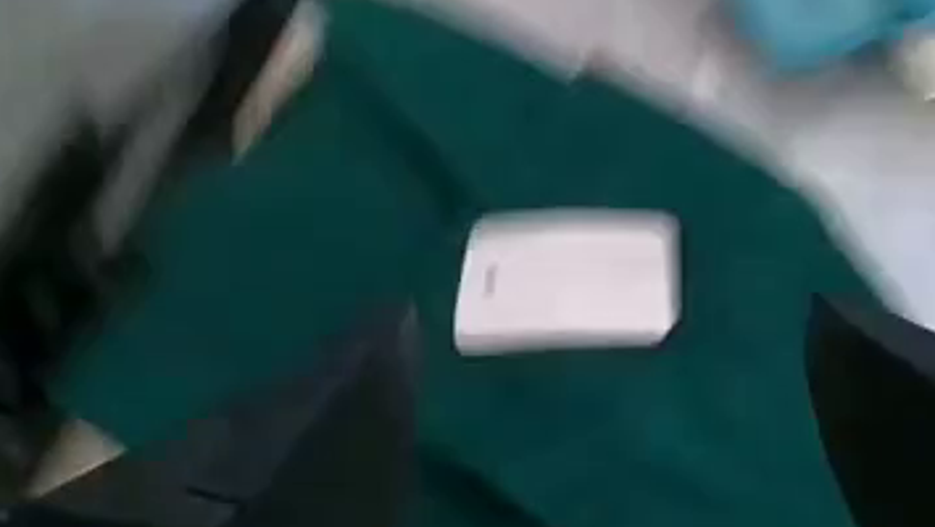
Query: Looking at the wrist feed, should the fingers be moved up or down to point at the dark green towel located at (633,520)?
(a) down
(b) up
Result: (a) down
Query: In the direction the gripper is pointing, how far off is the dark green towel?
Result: 1 inch
